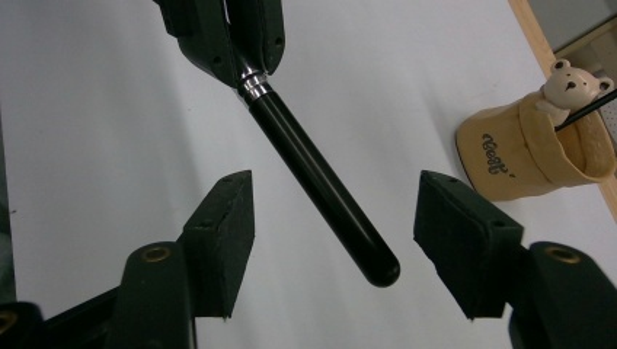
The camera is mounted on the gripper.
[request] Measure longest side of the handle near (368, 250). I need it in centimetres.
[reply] Approximately 8 centimetres.
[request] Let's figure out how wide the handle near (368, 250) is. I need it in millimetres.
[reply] Approximately 11 millimetres.
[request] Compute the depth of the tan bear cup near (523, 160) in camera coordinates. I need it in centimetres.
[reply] Approximately 23 centimetres.
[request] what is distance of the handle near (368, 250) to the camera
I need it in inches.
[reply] Approximately 4 inches.
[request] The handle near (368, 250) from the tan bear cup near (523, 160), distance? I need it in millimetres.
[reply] Approximately 191 millimetres.
